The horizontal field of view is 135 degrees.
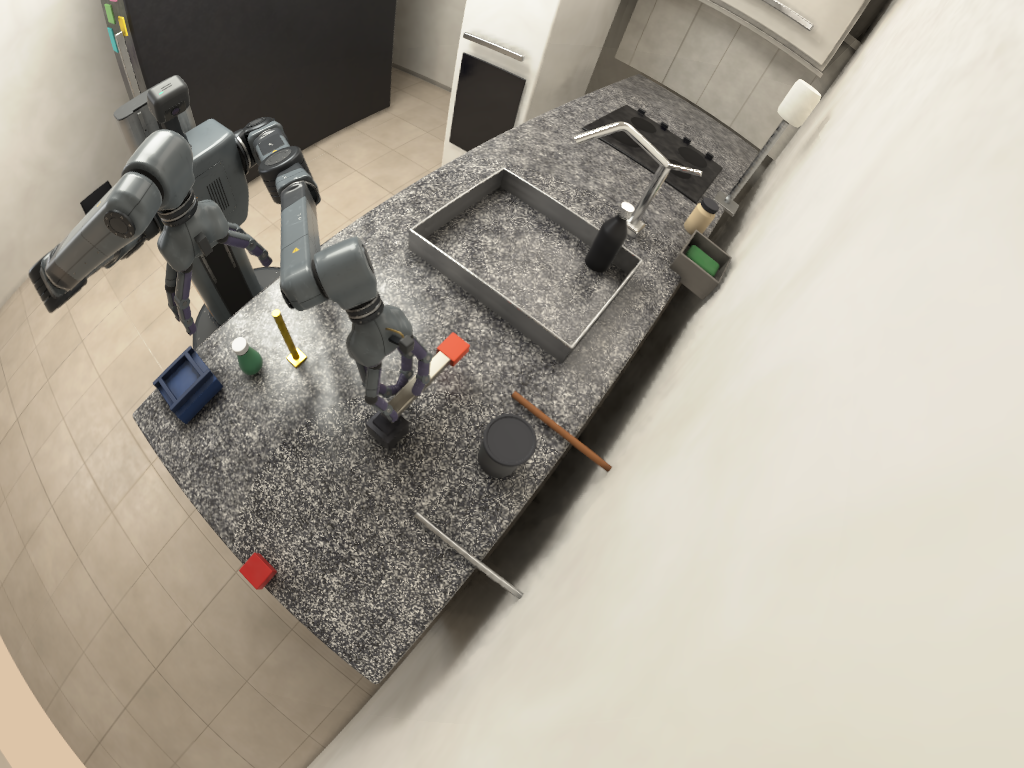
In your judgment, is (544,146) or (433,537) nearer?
(433,537)

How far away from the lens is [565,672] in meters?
0.362

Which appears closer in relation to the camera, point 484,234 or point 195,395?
point 195,395

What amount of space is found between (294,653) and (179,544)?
0.658m

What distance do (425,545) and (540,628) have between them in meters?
0.308

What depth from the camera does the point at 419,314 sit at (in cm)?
95.9

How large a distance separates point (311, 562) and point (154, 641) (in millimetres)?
1400

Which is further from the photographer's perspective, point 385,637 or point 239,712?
point 239,712

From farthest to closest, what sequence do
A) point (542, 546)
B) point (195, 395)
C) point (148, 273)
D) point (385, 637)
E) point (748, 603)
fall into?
point (148, 273) → point (542, 546) → point (195, 395) → point (385, 637) → point (748, 603)

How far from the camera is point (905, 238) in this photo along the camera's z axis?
0.275m

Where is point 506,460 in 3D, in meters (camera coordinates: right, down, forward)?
(-0.009, 0.129, 0.728)

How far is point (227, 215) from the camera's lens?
0.979 meters

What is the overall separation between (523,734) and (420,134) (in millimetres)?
3168

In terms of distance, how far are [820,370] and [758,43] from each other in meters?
2.167

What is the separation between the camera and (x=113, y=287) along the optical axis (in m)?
1.701

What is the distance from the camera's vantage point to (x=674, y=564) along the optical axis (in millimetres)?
351

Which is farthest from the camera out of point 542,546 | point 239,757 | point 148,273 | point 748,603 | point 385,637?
point 148,273

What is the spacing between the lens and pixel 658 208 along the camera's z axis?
4.342 feet

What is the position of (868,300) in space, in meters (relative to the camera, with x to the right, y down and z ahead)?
(0.329, -0.077, 0.301)

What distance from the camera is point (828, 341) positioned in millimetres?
342

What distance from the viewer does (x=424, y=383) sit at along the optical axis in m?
0.769

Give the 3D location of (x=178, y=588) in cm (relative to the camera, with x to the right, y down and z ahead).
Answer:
(-136.2, 83.5, 126.7)

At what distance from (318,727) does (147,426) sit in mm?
1318
